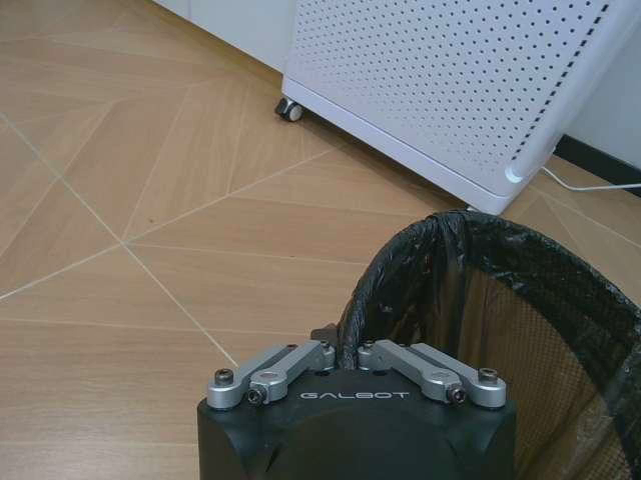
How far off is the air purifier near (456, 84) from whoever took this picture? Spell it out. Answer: sixty-six centimetres
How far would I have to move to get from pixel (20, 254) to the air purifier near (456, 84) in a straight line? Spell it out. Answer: seventy-two centimetres
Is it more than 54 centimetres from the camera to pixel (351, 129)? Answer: yep
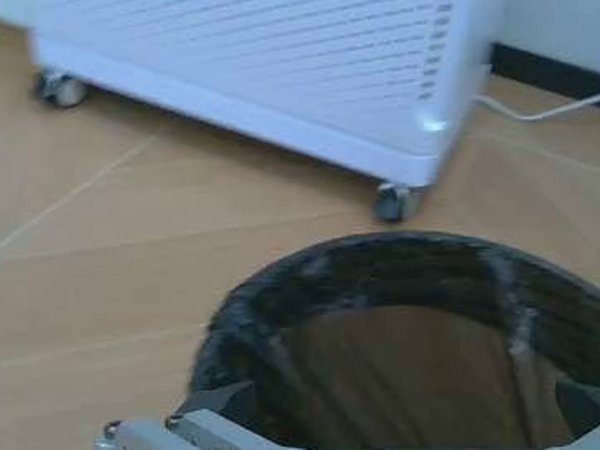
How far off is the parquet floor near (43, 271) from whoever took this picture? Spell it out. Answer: seventy centimetres
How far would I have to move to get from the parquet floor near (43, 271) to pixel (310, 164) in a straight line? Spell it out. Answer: thirty-seven centimetres
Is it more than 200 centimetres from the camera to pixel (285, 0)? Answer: nope
